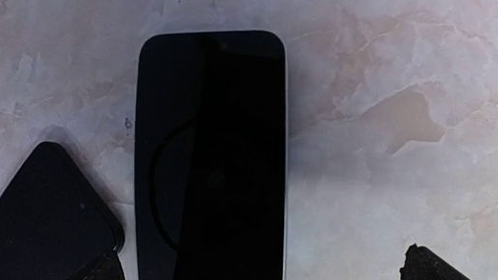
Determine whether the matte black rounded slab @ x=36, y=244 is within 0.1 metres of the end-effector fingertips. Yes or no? No
